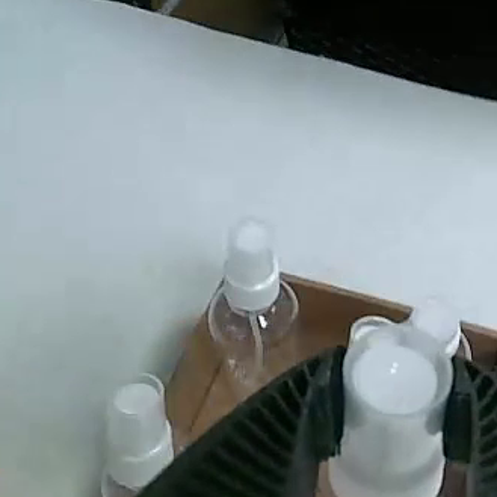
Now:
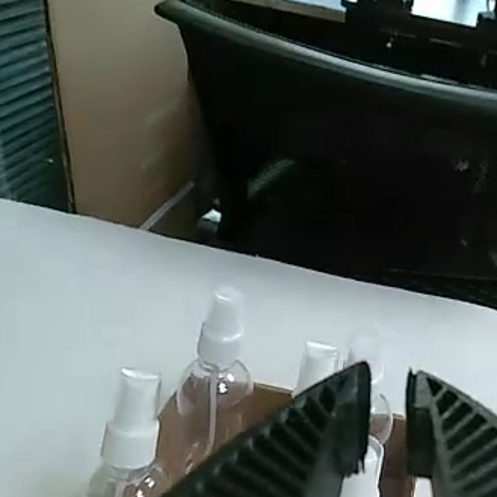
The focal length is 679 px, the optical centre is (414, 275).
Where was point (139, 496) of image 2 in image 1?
hidden
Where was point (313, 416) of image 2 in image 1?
on the gripper
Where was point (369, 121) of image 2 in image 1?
out of view
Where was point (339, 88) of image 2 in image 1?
out of view
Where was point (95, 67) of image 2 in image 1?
out of view
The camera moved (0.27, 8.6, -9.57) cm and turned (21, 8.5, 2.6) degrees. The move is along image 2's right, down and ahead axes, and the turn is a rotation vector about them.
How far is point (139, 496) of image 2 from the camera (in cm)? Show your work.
Same point in image 1: hidden, so can't triangulate
Depth ≈ 30.1 cm
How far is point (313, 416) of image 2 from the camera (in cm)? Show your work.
Same point in image 1: it moves with the camera, so can't triangulate
Depth ≈ 11.6 cm
